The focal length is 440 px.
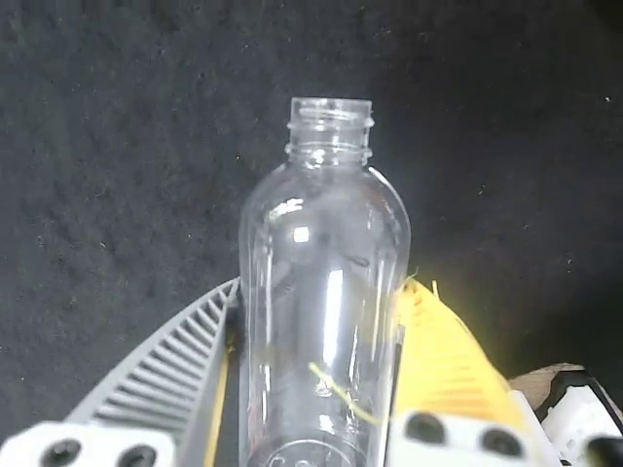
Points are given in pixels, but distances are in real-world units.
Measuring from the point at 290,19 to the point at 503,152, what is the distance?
105mm

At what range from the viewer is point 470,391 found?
107mm

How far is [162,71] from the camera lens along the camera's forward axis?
7.64 inches

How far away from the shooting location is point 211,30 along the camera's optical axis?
0.19m

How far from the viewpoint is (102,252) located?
224mm

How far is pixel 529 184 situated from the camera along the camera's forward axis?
0.19 metres

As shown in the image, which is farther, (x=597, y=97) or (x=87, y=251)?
(x=87, y=251)

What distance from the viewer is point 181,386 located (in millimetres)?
111

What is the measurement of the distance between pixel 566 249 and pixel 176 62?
0.19 metres

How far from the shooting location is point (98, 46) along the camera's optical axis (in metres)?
0.20

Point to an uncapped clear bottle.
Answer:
(326,243)

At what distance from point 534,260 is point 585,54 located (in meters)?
0.09

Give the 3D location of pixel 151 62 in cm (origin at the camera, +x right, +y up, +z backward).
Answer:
(-6.5, 7.2, -19.4)

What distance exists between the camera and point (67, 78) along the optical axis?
0.20m

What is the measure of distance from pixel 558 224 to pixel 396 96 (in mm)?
90

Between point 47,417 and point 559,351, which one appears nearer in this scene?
point 559,351

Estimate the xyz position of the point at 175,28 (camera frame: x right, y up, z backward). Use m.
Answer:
(-0.053, 0.085, -0.188)
